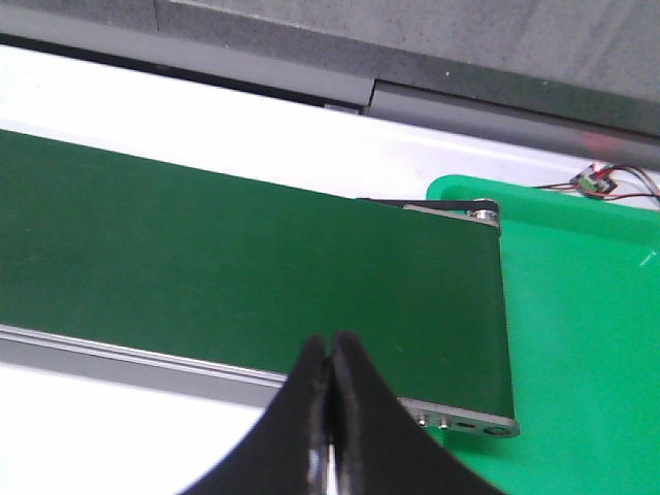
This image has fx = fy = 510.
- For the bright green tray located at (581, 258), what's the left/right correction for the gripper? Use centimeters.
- right: 23.6 cm
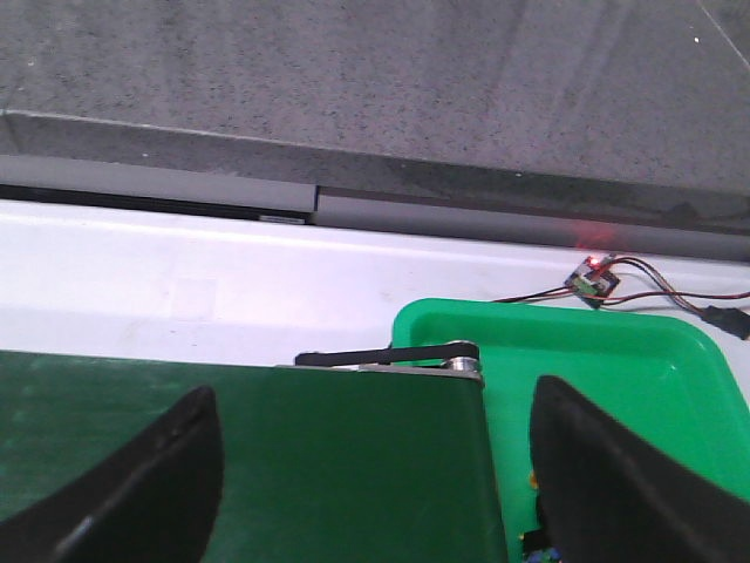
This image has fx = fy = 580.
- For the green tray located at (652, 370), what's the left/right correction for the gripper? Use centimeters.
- right: 22.1 cm
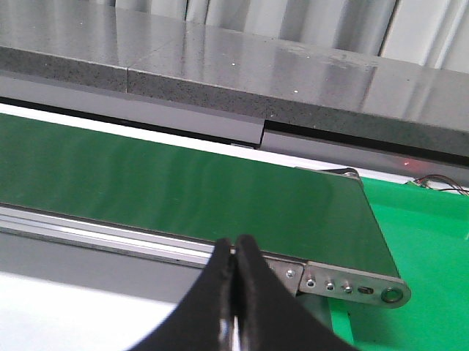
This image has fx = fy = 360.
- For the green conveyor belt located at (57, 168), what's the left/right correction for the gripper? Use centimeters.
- left: 16.5 cm
